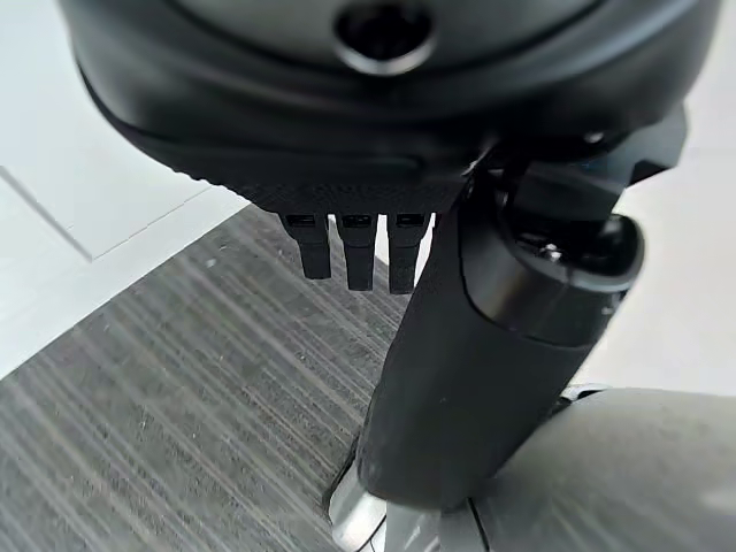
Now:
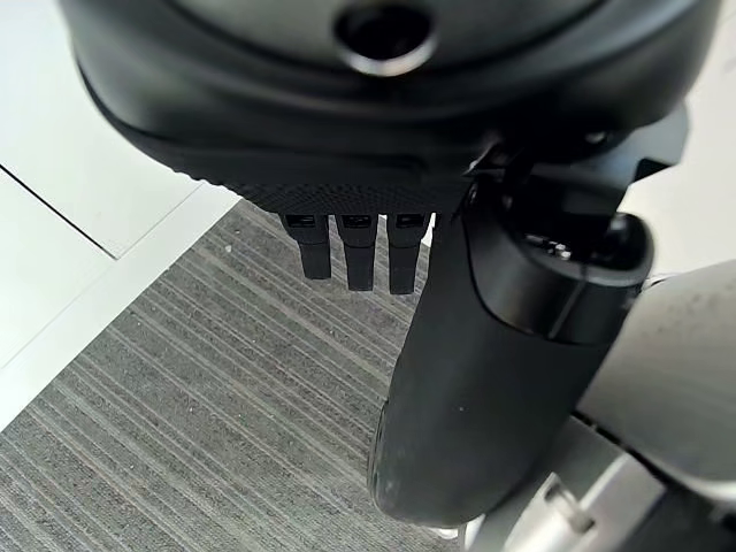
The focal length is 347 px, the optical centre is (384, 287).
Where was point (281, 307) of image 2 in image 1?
[255, 327]
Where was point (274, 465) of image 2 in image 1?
[222, 492]
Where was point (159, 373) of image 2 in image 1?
[116, 381]
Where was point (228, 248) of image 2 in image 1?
[211, 262]
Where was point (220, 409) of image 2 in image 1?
[174, 427]
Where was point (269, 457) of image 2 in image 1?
[219, 483]
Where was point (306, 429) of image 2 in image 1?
[262, 457]
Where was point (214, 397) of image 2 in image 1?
[170, 413]
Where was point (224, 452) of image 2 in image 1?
[172, 473]
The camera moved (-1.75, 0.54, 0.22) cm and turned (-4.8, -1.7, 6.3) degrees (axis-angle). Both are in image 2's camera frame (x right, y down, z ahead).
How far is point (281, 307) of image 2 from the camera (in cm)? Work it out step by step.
In image 1: (255, 327)
Lens distortion: small
With the camera's turn undone = (255, 327) rotated by (4.8, 1.7, -6.3) degrees = (271, 311)
Shift in x = 271 - 281 = -10 px
Pixels from centre = 271 - 384 = -113 px
Depth = (focal length * move right - pixels from centre * move ahead) / shift = (347 * (-1.75) - (-113) * 0.22) / (-10) = (-607.25 - (-24.86)) / (-10) = -582.39 / (-10) = 58.2 cm
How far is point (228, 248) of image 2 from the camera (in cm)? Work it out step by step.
In image 1: (211, 262)
Lens distortion: small
With the camera's turn undone = (211, 262) rotated by (4.8, 1.7, -6.3) degrees = (219, 252)
Shift in x = 219 - 228 = -9 px, too small to triangulate
Depth ~ 61.7 cm
